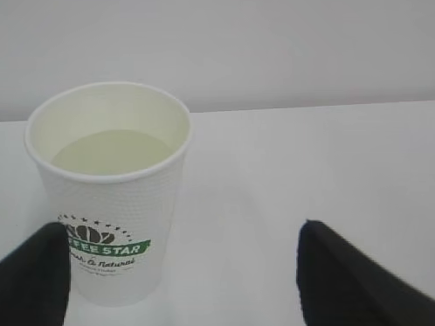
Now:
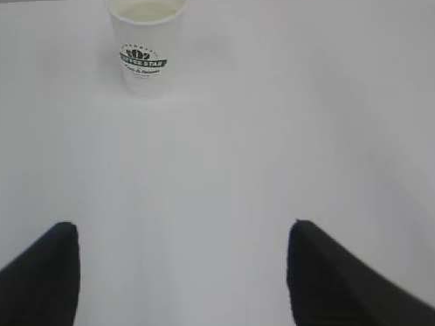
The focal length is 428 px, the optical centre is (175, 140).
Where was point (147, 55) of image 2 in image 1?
[109, 236]
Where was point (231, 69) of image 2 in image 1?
[263, 241]
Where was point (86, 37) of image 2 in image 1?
[15, 183]
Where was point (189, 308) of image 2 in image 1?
out of view
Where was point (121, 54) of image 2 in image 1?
hidden
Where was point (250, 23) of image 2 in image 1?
[278, 160]
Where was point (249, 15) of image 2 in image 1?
[274, 148]
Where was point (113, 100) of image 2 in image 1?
hidden
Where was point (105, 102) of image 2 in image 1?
hidden
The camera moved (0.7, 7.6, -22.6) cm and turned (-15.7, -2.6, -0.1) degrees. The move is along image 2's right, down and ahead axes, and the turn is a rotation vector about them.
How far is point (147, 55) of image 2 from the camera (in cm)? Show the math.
Same point in image 1: (109, 236)
Lens distortion: small
Without the rotation = (109, 236) rotated by (15.7, 2.6, 0.1) degrees = (130, 117)
Parallax in y = 117 − 55 = 62 px
Pixels from centre = 117 − 140 = -23 px
Depth = (focal length × move down − pixels from centre × move ahead) / parallax = (428 × 7.6 − (-23) × (-22.6)) / 62 = (3252.8 − 519.8) / 62 = 2733 / 62 = 44.1 cm
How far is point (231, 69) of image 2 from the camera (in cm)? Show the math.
Same point in image 1: (263, 241)
Lens distortion: small
Without the rotation = (263, 241) rotated by (15.7, 2.6, 0.1) degrees = (281, 122)
Parallax in y = 122 − 69 = 53 px
Pixels from centre = 122 − 140 = -18 px
Depth = (focal length × move down − pixels from centre × move ahead) / parallax = (428 × 7.6 − (-18) × (-22.6)) / 53 = (3252.8 − 406.8) / 53 = 2846 / 53 = 53.7 cm
